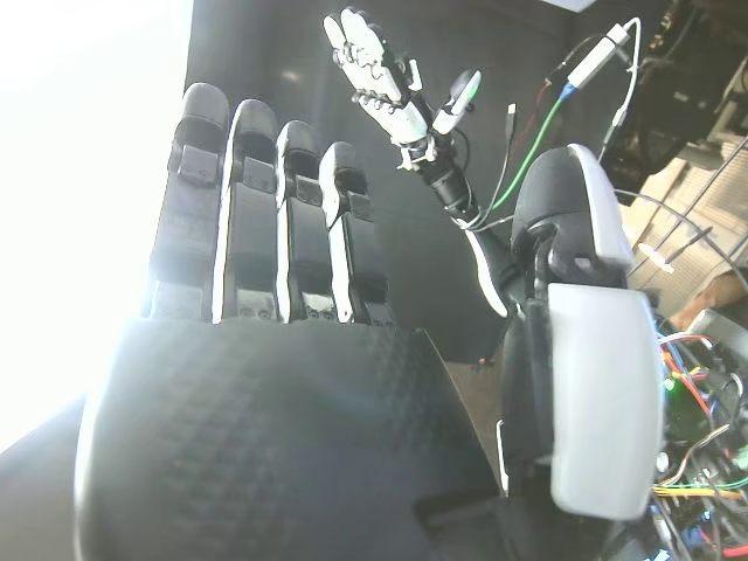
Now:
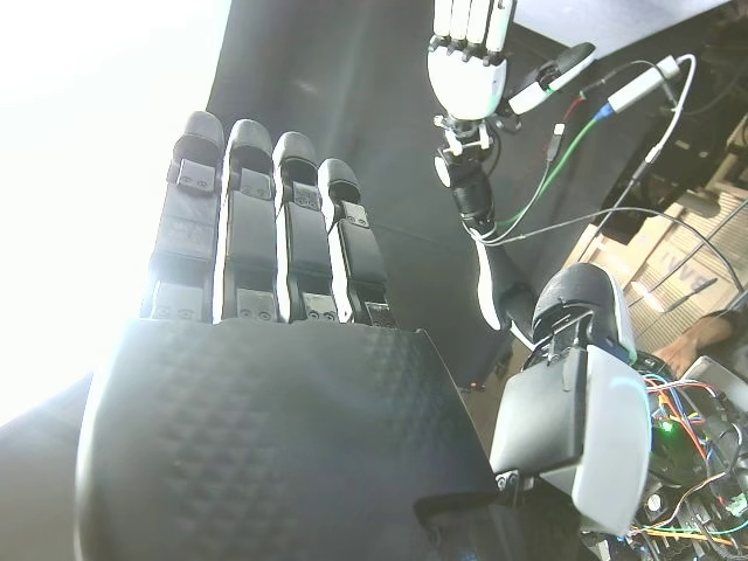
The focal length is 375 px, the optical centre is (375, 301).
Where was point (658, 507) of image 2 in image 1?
[666, 465]
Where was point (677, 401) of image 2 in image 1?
[677, 356]
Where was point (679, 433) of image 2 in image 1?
[681, 389]
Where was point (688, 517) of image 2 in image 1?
[696, 472]
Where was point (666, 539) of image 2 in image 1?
[676, 498]
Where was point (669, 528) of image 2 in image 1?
[677, 485]
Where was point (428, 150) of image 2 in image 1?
hidden
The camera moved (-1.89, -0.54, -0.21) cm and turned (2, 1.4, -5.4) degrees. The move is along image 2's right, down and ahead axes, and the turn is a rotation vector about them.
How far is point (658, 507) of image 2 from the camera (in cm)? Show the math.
In image 1: (666, 465)
Lens distortion: too large to triangulate
Depth by eye: about 30.0 cm
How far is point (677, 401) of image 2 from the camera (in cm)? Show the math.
In image 1: (677, 356)
Lens distortion: too large to triangulate
Depth by eye: about 31.4 cm
